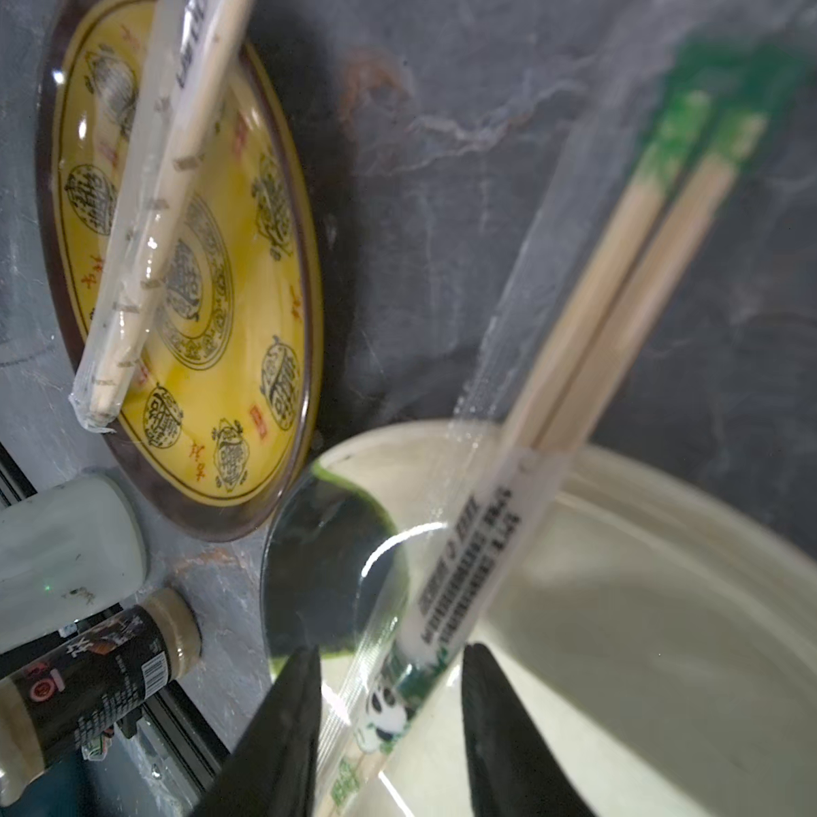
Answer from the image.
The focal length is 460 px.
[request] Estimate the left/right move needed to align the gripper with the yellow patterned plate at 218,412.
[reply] 5.8 centimeters left or so.
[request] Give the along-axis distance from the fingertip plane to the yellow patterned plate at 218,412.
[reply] 7.2 centimeters forward.
